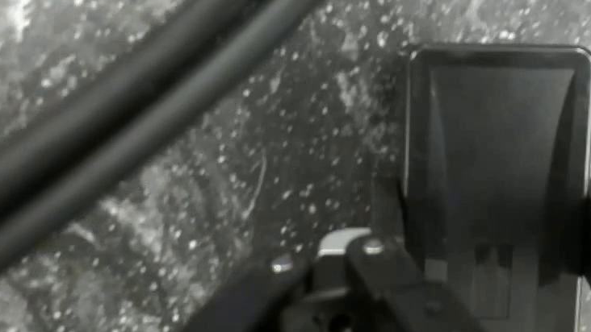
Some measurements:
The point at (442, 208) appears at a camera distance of 153 mm.
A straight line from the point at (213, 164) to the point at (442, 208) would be 74 mm long.
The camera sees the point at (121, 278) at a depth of 195 mm.
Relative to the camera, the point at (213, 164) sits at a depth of 189 mm.
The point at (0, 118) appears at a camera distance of 191 mm.
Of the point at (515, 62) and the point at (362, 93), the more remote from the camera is the point at (362, 93).
